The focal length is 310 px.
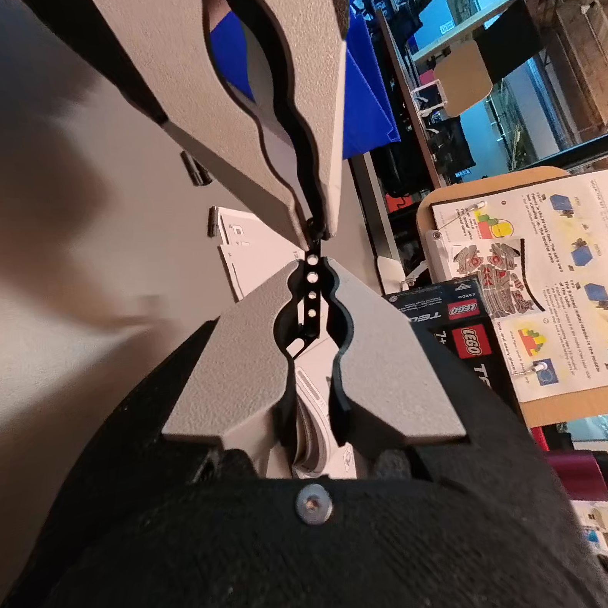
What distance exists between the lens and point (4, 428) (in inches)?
4.33

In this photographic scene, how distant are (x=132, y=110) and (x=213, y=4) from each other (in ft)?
0.308

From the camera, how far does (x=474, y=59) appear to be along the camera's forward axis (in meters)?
1.542

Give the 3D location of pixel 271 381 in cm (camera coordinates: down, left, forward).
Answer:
(1.8, 0.8, 7.6)

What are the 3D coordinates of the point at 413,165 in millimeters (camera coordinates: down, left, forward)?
(-901, -713, 1929)

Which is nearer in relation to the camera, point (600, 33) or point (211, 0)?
point (211, 0)

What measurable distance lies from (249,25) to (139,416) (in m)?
0.115

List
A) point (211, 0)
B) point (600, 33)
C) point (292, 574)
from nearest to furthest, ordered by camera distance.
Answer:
point (292, 574) → point (211, 0) → point (600, 33)

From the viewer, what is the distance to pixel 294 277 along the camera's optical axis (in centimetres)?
11.8

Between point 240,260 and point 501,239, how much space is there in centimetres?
37.2

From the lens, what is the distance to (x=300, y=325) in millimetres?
131

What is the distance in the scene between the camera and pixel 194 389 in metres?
0.075

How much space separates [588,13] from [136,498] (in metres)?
7.758

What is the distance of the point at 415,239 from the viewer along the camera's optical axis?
5.709ft

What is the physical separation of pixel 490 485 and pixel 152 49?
125 mm

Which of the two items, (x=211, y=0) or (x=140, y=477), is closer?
(x=140, y=477)

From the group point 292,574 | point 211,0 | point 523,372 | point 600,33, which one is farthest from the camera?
point 600,33

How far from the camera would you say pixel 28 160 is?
134 millimetres

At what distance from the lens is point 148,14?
7.5 centimetres

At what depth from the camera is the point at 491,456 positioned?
0.060 meters

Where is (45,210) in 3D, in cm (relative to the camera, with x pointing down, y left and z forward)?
(-4.0, 11.0, 13.4)

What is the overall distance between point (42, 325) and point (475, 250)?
0.450m

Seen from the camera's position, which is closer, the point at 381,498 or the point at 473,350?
the point at 381,498
